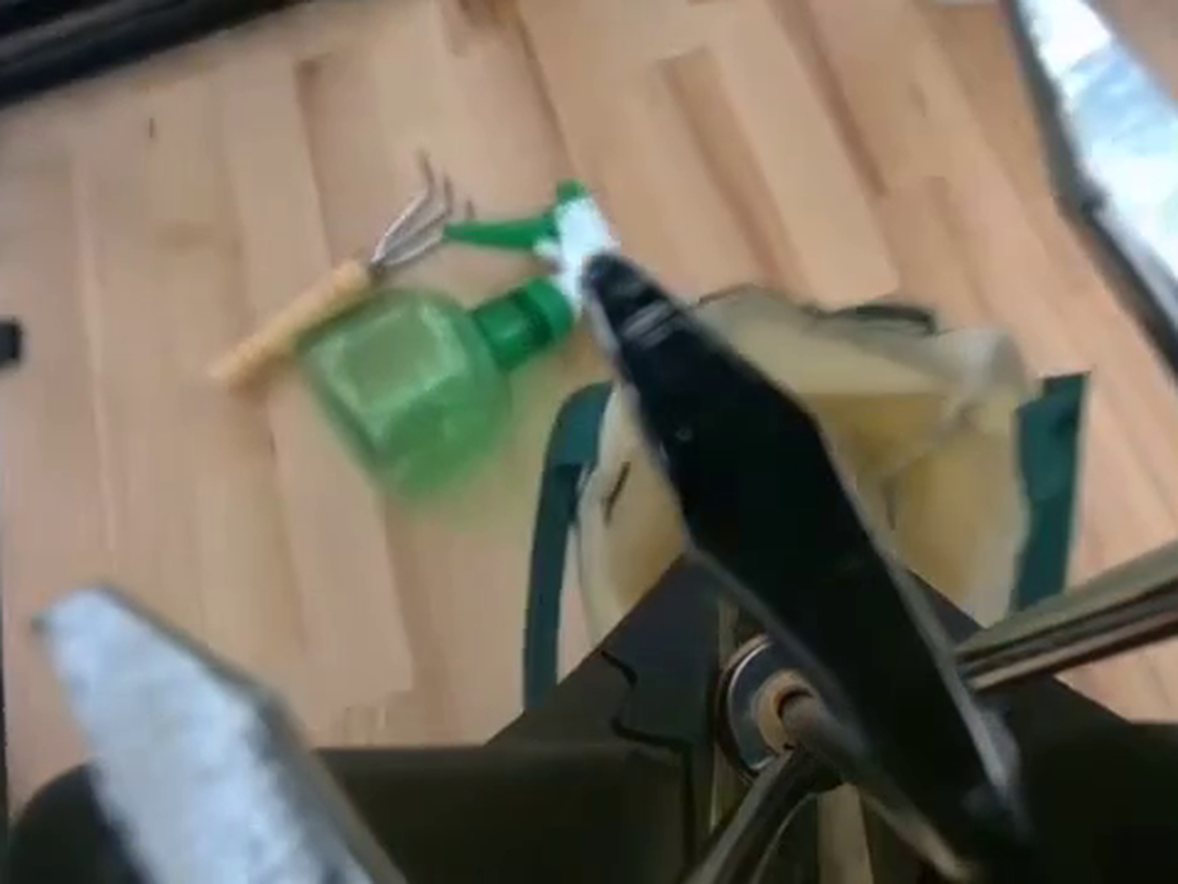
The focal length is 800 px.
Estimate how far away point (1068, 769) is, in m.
0.051
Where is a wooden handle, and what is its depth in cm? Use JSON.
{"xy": [342, 286], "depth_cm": 40.4}
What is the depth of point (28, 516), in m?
0.401
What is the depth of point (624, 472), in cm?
18.7
